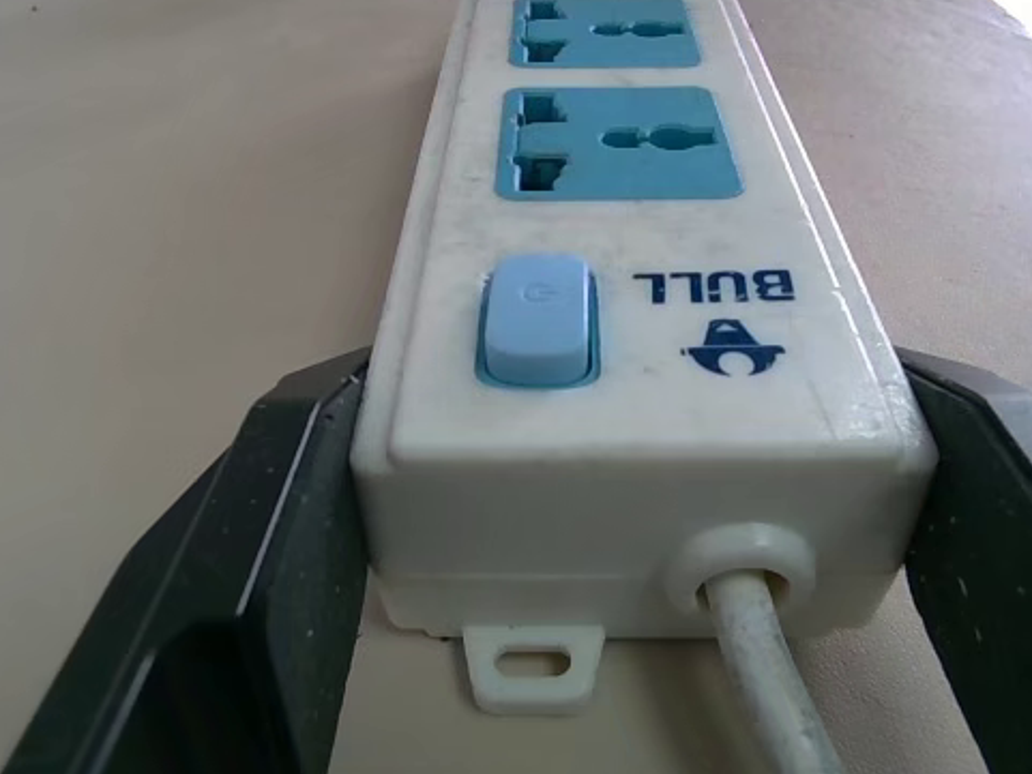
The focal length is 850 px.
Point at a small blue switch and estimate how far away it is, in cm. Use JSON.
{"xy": [537, 311], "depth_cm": 8.8}
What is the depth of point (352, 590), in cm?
8.2
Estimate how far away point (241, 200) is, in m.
0.17
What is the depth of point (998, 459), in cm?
7.1
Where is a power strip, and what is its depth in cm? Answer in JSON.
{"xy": [638, 395], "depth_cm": 8.4}
